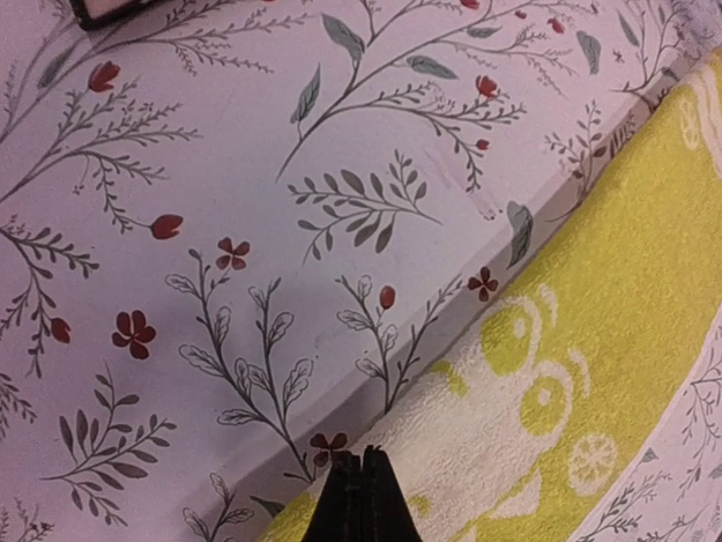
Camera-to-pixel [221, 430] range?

That's 12.2 centimeters.

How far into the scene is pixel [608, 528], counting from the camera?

Roughly 14.9 centimeters.

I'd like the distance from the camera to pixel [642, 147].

15.8 centimeters, roughly.

